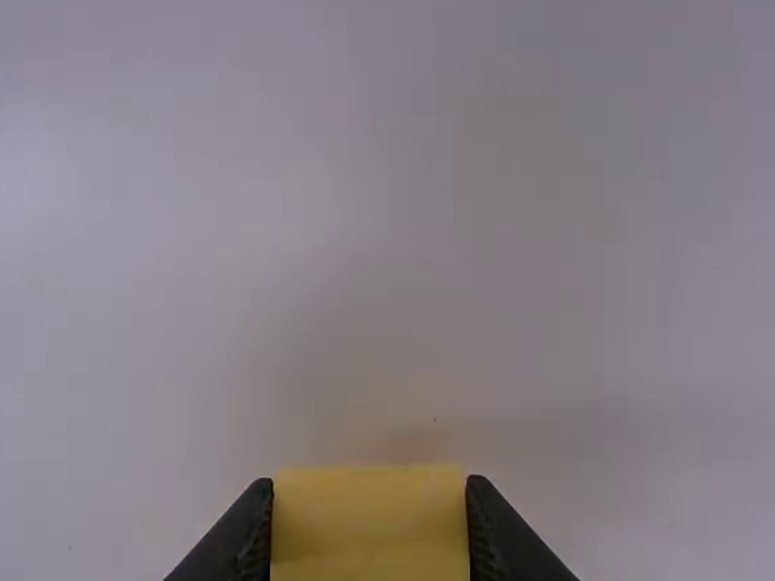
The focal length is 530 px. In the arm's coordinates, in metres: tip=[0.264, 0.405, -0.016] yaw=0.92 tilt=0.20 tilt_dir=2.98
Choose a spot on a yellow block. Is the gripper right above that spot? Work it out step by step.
Yellow block: pixel (368, 552)
Spot straight below the gripper: (373, 507)
Offset right in the picture: about 0.001 m
Offset up in the picture: about 0.001 m
Picture right, in the arm's axes = (cos(yaw), sin(yaw)) = (cos(0.92), sin(0.92)) = (0.606, 0.796)
Picture up, in the arm's axes = (-sin(yaw), cos(yaw)) = (-0.796, 0.606)
Move = offset right * picture right + offset up * picture up = 0.001 * (0.606, 0.796) + 0.001 * (-0.796, 0.606) = (0.000, 0.001) m
Goal = tip + move = (0.264, 0.405) + (0.000, 0.001) = (0.264, 0.406) m
Length of the move = sqrt(0.000^2 + 0.001^2) = 0.001 m
Lined up (within 0.02 m)? 0.001 < 0.02, so yes
